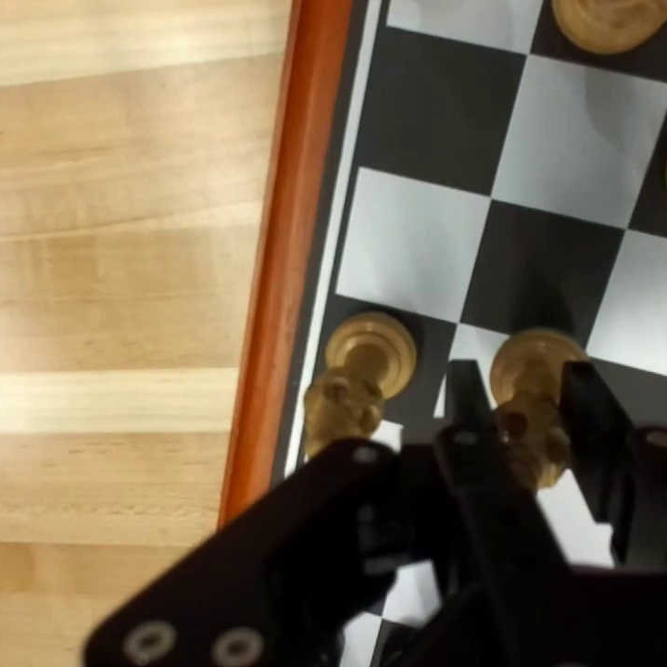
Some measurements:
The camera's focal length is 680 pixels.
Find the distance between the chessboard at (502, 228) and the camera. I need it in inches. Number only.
8.0
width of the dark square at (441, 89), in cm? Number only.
4.2
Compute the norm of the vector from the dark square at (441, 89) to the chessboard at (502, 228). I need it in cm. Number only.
4.4
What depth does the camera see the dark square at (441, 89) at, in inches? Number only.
7.6
